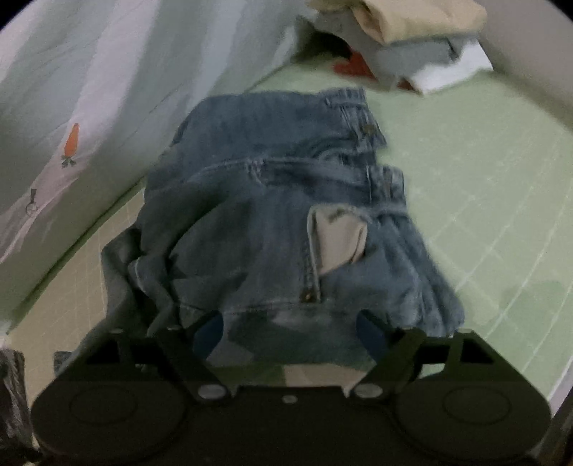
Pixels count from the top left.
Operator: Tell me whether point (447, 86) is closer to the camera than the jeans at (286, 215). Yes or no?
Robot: no
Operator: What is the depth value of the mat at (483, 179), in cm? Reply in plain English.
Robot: The range from the camera to the mat at (483, 179) is 22.2 centimeters.
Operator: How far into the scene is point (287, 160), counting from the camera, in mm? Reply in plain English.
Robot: From the lens, point (287, 160) is about 258 millimeters away.
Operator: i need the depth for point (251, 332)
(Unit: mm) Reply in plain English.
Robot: Along the camera's viewing axis, point (251, 332) is 191 millimeters out.
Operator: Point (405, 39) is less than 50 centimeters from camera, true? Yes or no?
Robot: yes
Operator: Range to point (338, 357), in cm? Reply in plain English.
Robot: Point (338, 357) has a depth from the camera of 17.6 centimeters.
